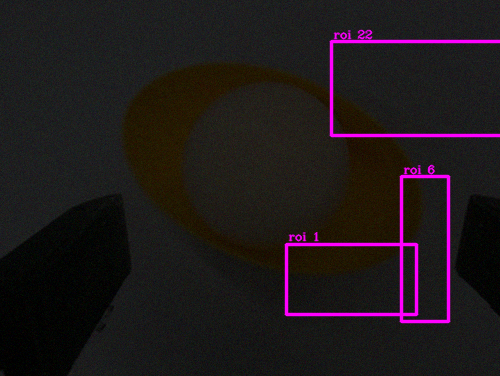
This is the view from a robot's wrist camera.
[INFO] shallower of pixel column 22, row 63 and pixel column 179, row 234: pixel column 179, row 234
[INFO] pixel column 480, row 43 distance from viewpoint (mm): 177
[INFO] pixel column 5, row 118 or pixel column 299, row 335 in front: pixel column 299, row 335
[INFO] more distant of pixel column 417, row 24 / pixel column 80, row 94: pixel column 80, row 94
